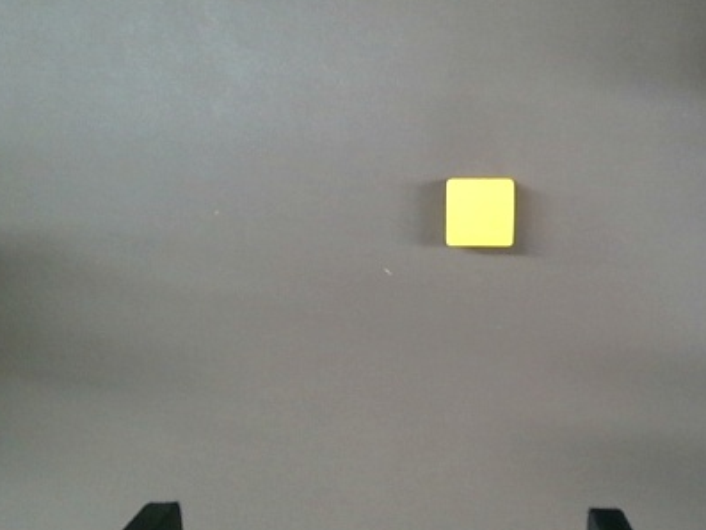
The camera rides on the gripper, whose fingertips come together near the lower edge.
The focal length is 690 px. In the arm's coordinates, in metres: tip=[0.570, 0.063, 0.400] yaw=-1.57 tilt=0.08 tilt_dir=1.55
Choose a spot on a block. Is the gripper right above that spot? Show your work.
Block: at (477, 201)
Spot straight below the gripper: (456, 291)
Offset right in the image ≈ 0.018 m
Offset up in the image ≈ 0.073 m
Image right, in the arm's axes = (cos(yaw), sin(yaw)) = (cos(-1.57), sin(-1.57)) = (0.001, -1.000)
Image up, in the arm's axes = (-sin(yaw), cos(yaw)) = (1.000, 0.001)
Move = offset right × image right + offset up × image up = 0.018 × (0.001, -1.000) + 0.073 × (1.000, 0.001) = (0.073, -0.018) m
Target = tip + move = (0.570, 0.063) + (0.073, -0.018) = (0.643, 0.045) m
Distance to move = √(0.073² + (-0.018)²) = 0.075 m
Lined up (within 0.02 m)? 0.075 ≥ 0.02, so no
